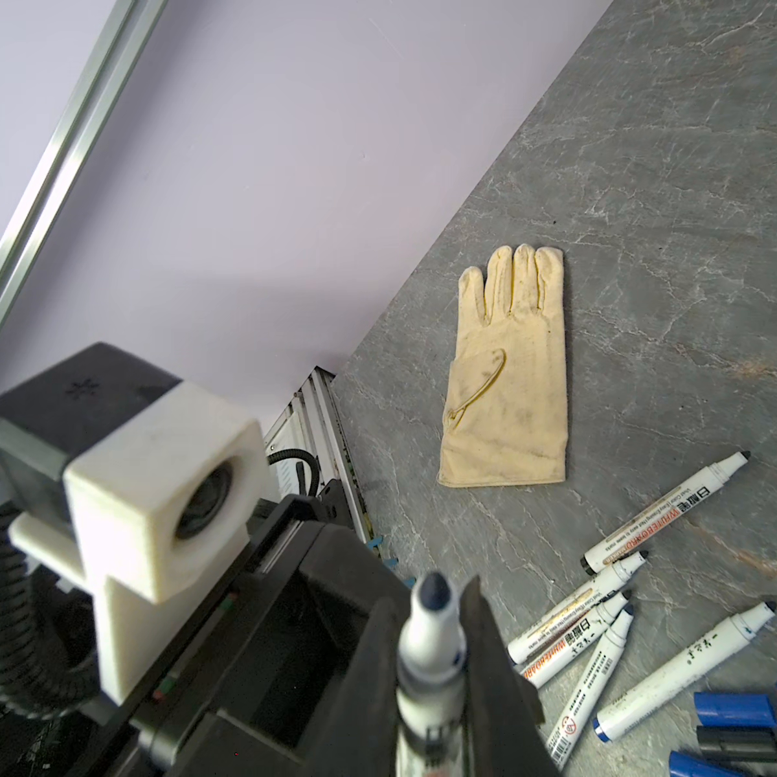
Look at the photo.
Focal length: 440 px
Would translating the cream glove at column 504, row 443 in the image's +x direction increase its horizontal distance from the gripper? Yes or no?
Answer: yes
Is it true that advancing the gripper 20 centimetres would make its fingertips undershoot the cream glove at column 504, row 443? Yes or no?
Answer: yes
